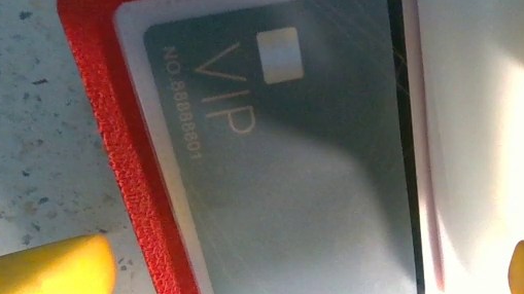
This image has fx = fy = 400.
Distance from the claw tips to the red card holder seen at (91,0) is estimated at 2.9 inches.
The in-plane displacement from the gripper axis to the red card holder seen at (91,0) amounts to 1.7 inches to the left and 2.2 inches up.
